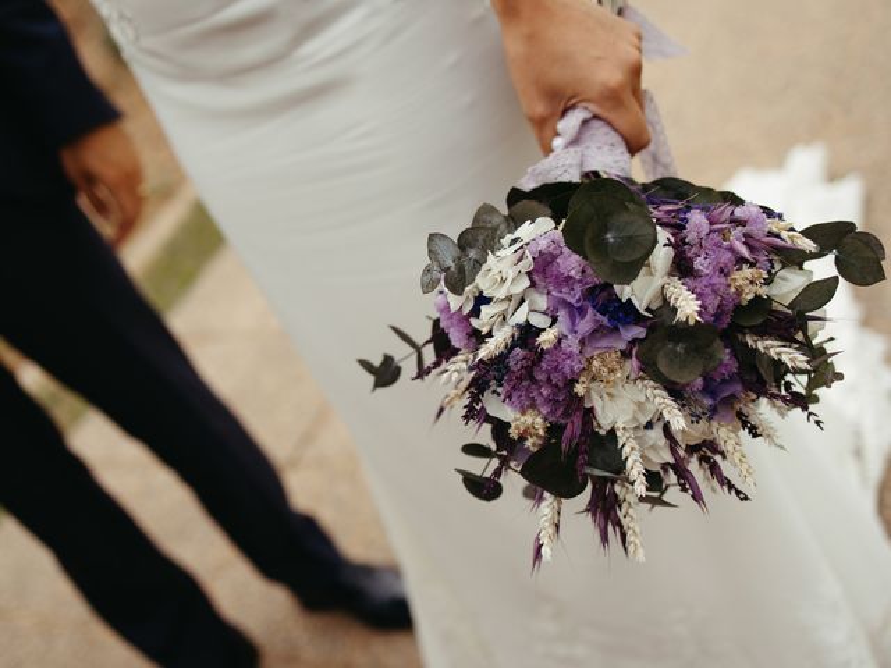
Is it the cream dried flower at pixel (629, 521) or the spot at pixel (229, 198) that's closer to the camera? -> cream dried flower at pixel (629, 521)
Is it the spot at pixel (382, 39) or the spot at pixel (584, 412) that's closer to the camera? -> spot at pixel (584, 412)
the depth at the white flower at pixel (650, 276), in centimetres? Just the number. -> 99
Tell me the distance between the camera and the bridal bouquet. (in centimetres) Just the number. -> 100
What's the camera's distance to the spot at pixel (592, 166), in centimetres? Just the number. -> 114
